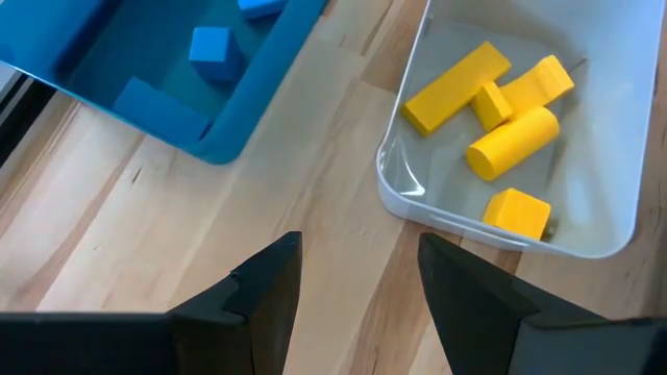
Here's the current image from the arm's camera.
Passing an item from the spot of the blue block at column 216, row 55 to the spot of the yellow bar block at column 513, row 142, which image direction does it move: left or right?

Right.

Assuming x increases rightward, does the white bin at column 600, row 32 have a smaller x-coordinate than the image's centre pixel?

No.

Suppose the yellow bar block at column 513, row 142 stays put and the gripper edges right from the camera's view. Does the gap between them shrink?

Yes.

If the gripper needs to retreat from the blue block at column 216, row 55, does it go left or right from the camera's viewpoint?

Right.

